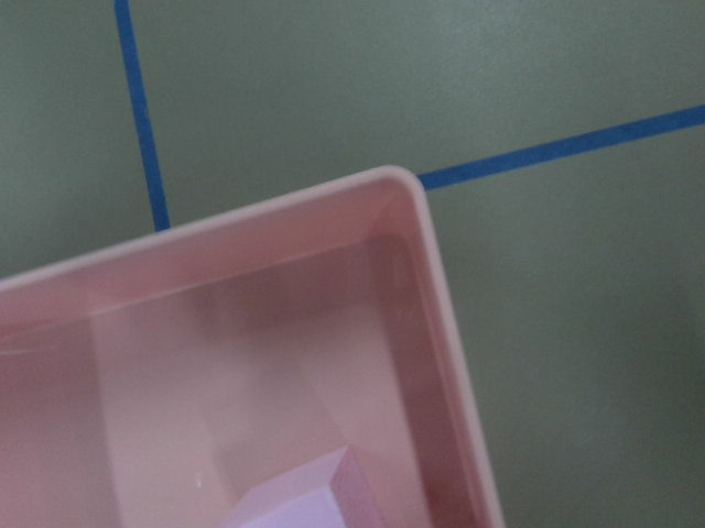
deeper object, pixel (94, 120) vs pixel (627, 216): Pixel (94, 120)
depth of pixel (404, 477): 0.293 m
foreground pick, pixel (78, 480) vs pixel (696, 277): Pixel (696, 277)
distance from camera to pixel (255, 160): 0.317 m
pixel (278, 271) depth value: 0.309 m
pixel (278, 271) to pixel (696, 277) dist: 0.236 m
